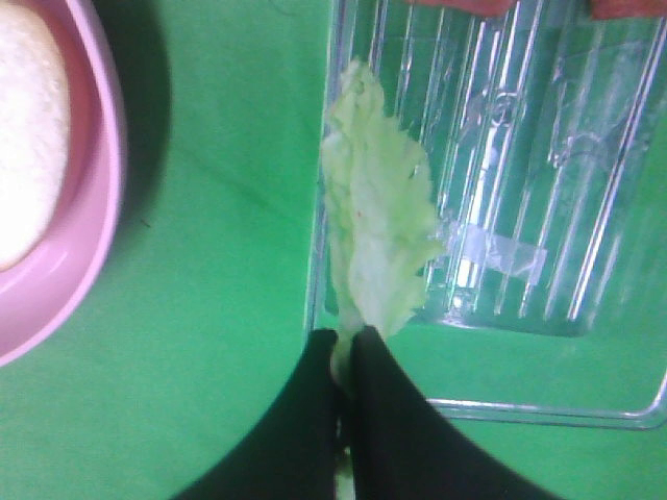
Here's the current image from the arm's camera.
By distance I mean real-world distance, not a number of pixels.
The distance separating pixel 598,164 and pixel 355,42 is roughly 105 millimeters.
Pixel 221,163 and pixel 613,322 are 184 millimeters apart.
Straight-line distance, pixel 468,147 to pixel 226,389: 150 millimeters.
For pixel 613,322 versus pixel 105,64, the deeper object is pixel 613,322.
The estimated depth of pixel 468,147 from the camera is 198 millimeters.
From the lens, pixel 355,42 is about 181 millimeters away.
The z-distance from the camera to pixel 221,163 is 198 millimeters.
